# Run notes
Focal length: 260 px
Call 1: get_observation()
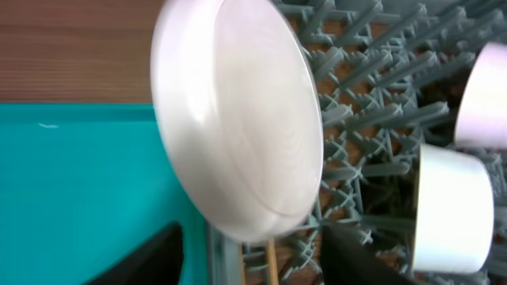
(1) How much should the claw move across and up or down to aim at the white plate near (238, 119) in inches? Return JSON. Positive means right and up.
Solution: {"right_in": -0.2, "up_in": 1.2}
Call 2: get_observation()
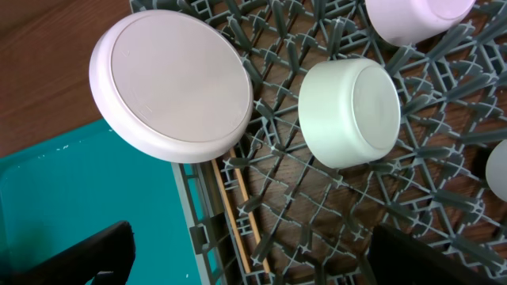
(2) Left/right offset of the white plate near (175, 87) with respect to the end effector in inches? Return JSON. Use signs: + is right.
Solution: {"right_in": -3.2}
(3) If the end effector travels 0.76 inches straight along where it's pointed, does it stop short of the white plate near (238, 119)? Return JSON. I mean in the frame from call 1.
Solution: {"answer": true}
